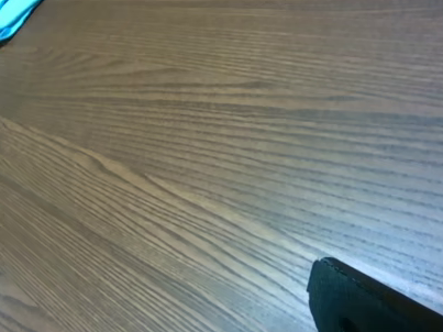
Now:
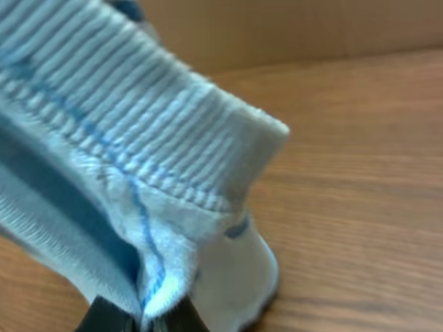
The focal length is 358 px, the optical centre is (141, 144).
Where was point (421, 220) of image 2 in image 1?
[308, 27]
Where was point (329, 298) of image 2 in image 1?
[230, 82]
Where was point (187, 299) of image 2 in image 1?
on the gripper
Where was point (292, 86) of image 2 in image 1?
out of view
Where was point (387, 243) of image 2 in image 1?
[280, 45]
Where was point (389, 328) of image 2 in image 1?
[260, 96]
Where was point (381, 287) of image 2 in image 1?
[265, 73]
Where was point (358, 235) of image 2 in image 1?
[263, 41]
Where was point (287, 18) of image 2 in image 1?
out of view
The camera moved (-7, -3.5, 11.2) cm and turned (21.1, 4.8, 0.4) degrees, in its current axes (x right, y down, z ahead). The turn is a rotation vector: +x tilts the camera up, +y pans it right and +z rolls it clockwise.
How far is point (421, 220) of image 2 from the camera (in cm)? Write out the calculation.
Same point in image 1: (308, 27)
Lens distortion: small
Without the rotation = (308, 27) rotated by (-21.1, -4.8, -0.4) degrees = (265, 163)
Parallax in x = 265 − 421 = -156 px
Pixels from centre = 265 − 141 = 124 px
Depth = (focal length × move right − pixels from centre × move ahead) / parallax = (358 × (-7) − 124 × 11.2) / (-156) = (-2506 − 1388.8) / (-156) = -3894.8 / (-156) = 25.0 cm
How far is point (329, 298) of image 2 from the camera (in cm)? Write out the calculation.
Same point in image 1: (230, 82)
Lens distortion: small
Without the rotation = (230, 82) rotated by (-21.1, -4.8, -0.4) degrees = (199, 215)
Parallax in x = 199 − 329 = -130 px
Pixels from centre = 199 − 141 = 58 px
Depth = (focal length × move right − pixels from centre × move ahead) / parallax = (358 × (-7) − 58 × 11.2) / (-130) = (-2506 − 649.6) / (-130) = -3155.6 / (-130) = 24.3 cm
